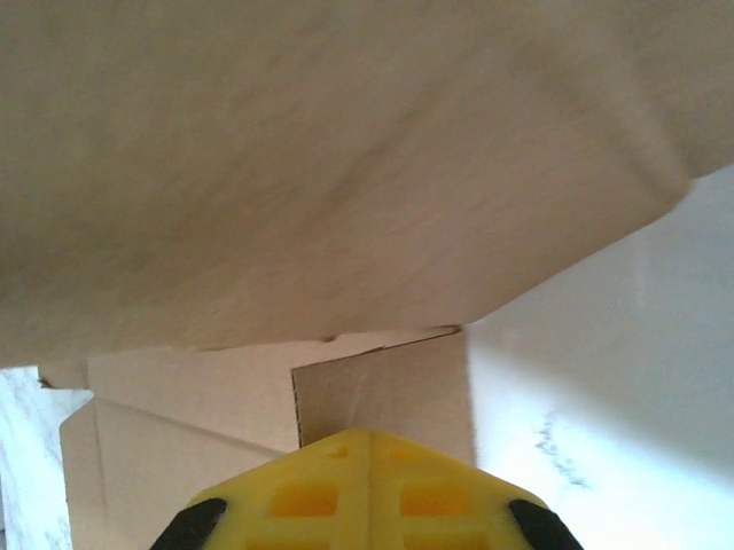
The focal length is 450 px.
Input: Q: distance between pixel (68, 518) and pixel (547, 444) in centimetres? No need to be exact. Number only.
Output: 40
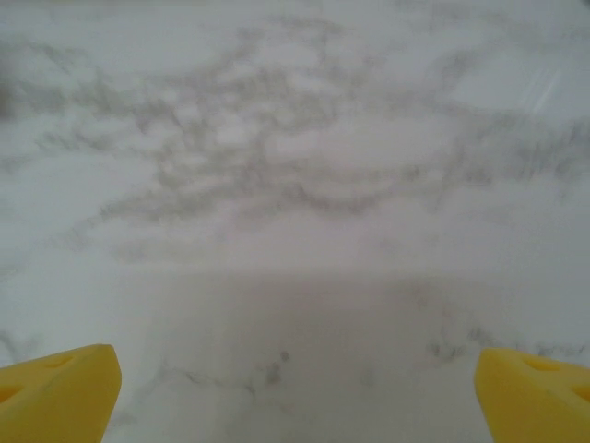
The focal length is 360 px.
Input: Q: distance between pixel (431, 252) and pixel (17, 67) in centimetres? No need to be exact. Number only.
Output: 35
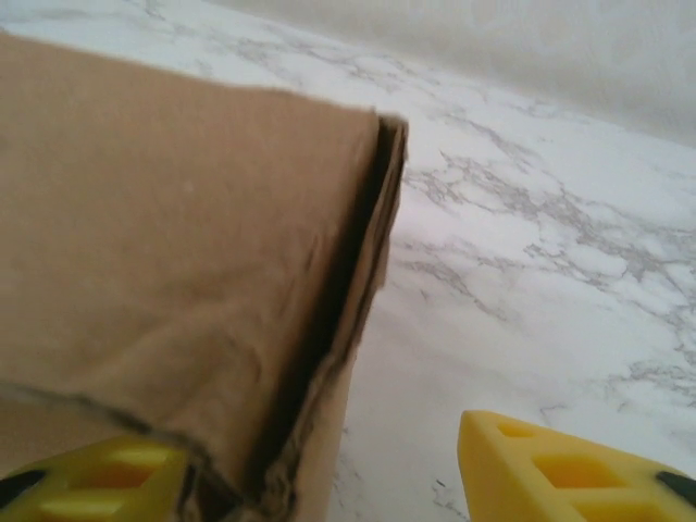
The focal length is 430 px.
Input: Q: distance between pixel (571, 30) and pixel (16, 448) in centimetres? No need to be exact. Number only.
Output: 48
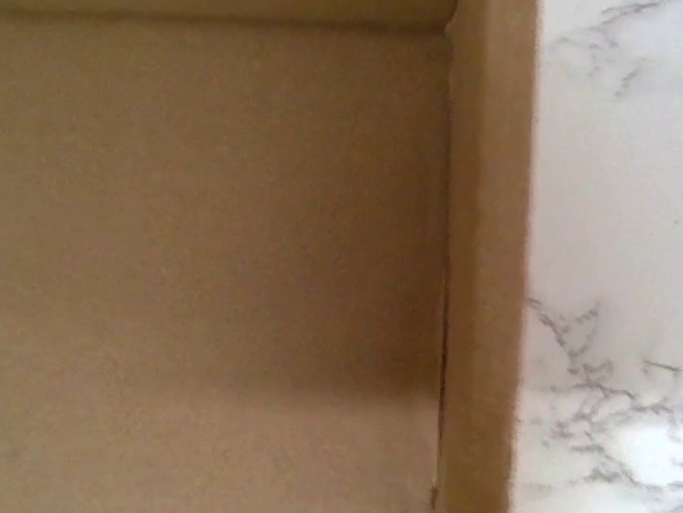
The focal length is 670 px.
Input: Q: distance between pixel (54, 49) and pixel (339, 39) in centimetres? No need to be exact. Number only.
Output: 6
